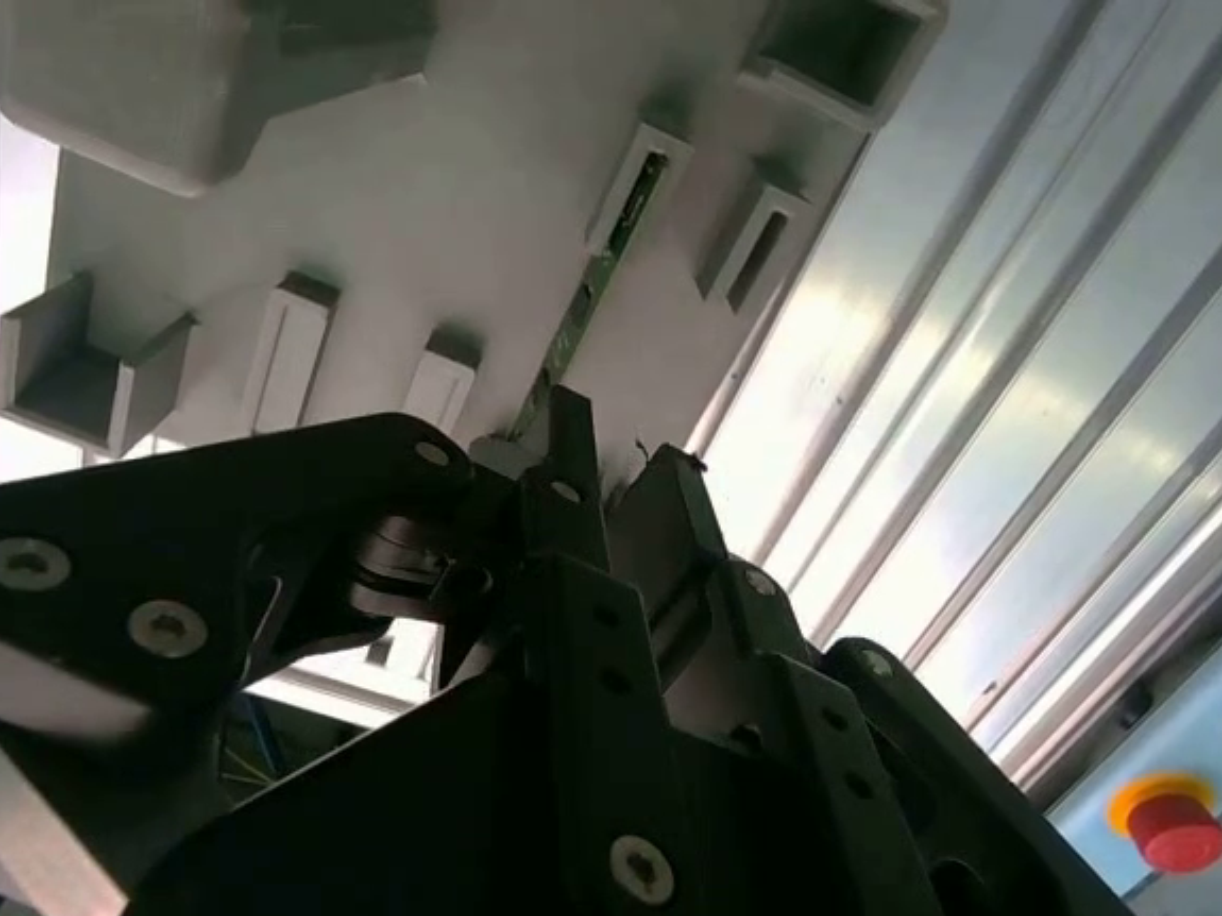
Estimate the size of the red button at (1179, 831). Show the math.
True span ≈ 2.6 cm
Edges: (1142, 852), (1210, 815)
Span in the image = sqrt((1210 - 1142)^2 + (852 - 815)^2) = 77 px
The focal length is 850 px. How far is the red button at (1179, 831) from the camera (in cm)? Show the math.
Distance = focal length * true span / span in the image = 850 * 2.6 / 77 = 28.7 cm
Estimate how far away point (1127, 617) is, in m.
0.315
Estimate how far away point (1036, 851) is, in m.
0.094
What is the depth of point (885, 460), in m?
0.287
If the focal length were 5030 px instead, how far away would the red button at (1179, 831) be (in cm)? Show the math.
Distance = focal length * true span / span in the image = 5030 * 2.6 / 77 = 169.8 cm
